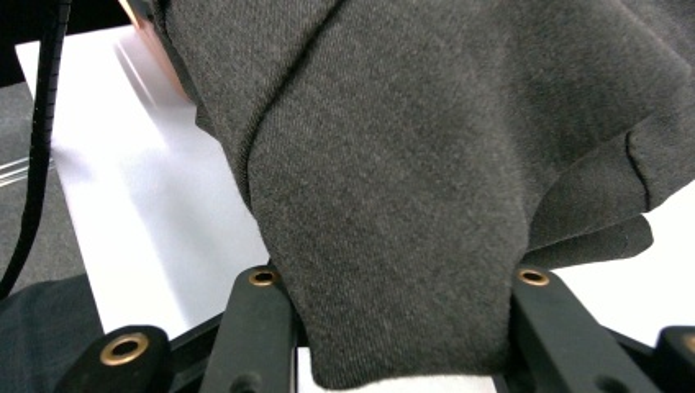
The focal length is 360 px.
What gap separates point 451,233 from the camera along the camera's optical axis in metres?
0.067

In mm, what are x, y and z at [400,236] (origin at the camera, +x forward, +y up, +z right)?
(66, -8, 10)

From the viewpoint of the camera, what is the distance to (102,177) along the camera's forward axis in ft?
0.825

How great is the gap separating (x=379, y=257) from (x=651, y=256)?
0.269 m

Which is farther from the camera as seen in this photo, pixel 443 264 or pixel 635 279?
pixel 635 279

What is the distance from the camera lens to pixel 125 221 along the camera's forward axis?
23.1 centimetres

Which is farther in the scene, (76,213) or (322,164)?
(76,213)

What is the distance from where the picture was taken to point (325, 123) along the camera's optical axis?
0.067m

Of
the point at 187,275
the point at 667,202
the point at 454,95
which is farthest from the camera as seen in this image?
the point at 667,202

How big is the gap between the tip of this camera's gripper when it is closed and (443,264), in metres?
0.047

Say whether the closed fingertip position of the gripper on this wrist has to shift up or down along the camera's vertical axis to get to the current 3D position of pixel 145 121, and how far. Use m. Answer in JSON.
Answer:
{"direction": "up", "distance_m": 0.067}

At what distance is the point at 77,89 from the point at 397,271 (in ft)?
1.195

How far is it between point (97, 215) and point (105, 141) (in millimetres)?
74

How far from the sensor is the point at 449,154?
67mm

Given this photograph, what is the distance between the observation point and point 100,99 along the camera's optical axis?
0.306 meters

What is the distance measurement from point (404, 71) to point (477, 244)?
0.116 ft

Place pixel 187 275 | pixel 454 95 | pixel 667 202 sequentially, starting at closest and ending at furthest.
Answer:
1. pixel 454 95
2. pixel 187 275
3. pixel 667 202

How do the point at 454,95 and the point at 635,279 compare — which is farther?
the point at 635,279

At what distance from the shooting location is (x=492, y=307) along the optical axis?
2.60 inches

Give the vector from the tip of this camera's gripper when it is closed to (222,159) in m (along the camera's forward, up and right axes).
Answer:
(0.158, 0.034, -0.103)

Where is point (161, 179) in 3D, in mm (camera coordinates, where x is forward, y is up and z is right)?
(254, 12, -133)

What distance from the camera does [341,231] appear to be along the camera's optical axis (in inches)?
2.64

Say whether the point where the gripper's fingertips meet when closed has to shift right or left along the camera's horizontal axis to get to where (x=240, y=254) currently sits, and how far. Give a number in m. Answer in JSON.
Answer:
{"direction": "left", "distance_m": 0.075}

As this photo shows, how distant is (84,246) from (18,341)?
0.342 feet

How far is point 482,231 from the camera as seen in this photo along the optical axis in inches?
2.63

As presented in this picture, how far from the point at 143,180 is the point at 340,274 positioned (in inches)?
9.28

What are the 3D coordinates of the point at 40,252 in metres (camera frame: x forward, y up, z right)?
(0.867, -0.140, -0.752)
